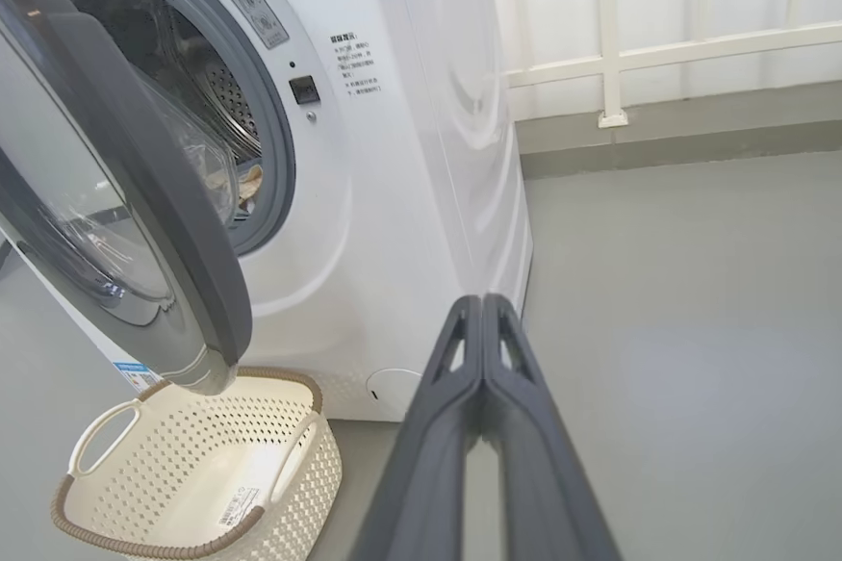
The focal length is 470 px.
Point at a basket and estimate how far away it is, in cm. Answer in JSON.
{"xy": [139, 545], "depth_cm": 40.0}
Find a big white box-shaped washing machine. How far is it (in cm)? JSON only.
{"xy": [389, 224], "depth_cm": 42.5}
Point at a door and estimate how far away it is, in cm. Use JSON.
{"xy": [139, 175], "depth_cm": 24.7}
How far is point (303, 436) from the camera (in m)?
0.48
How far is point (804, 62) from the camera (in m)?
1.05
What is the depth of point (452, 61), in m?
0.46
